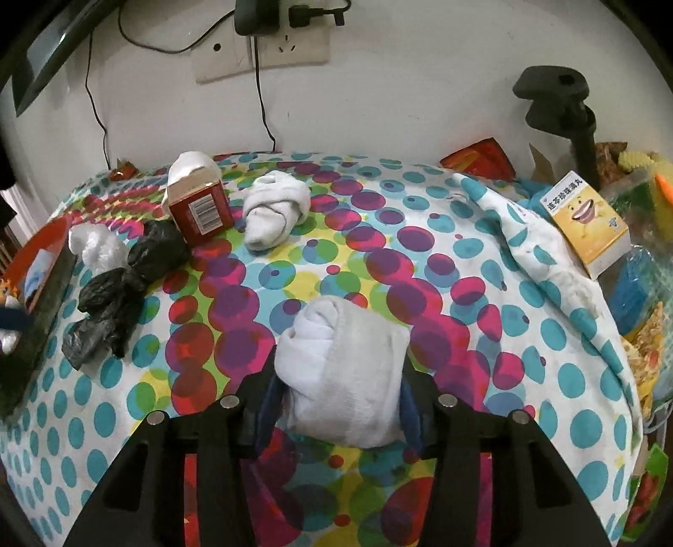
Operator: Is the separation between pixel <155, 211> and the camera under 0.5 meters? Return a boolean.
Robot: True
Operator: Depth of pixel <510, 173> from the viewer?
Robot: Its depth is about 0.233 meters.
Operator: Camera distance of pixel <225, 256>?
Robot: Close to 0.176 meters.
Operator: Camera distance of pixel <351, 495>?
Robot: Depth: 0.083 meters.
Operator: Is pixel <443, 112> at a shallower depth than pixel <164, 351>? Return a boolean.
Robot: False
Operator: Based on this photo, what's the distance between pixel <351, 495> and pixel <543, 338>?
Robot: They're about 0.142 meters apart.
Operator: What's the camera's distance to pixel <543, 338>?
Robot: That's 0.122 meters.
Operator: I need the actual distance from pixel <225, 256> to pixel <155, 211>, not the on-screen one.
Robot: Straight line: 0.140 meters.
